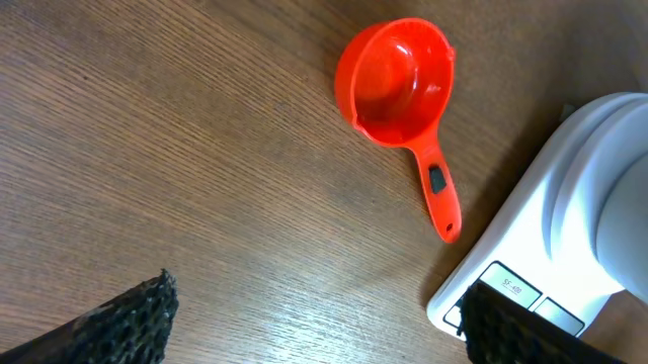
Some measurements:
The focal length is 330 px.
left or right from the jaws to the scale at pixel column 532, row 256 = right
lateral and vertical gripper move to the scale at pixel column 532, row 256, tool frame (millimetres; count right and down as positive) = (144, 73)
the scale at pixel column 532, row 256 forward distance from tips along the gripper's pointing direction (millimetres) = 110
